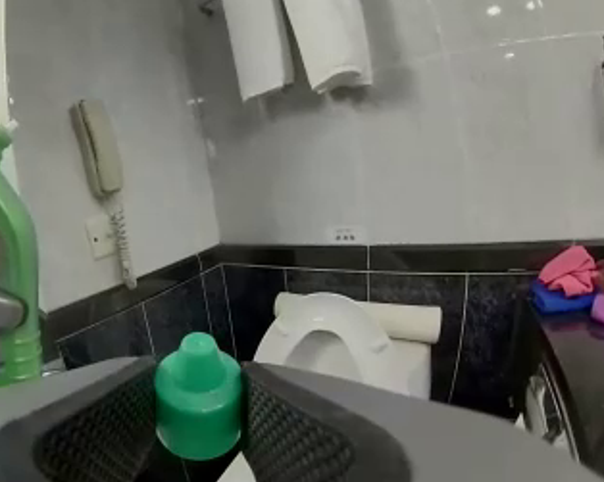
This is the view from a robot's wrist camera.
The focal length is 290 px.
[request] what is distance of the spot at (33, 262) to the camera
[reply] 15.8 centimetres
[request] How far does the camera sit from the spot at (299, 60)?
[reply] 67.2 centimetres
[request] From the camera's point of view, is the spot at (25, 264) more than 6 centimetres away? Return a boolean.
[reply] True
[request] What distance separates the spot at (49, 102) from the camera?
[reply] 39.5 centimetres
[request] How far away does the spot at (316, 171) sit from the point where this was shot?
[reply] 74.3 centimetres
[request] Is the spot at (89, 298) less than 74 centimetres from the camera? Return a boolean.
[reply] True
